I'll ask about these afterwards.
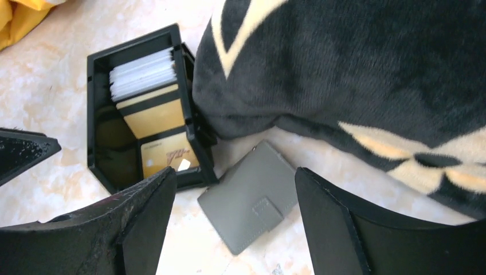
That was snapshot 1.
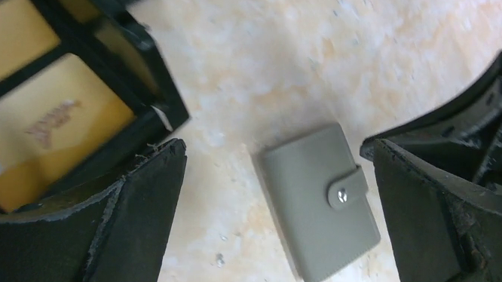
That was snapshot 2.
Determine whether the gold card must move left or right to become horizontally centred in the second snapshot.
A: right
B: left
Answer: A
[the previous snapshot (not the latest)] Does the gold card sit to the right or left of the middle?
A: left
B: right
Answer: A
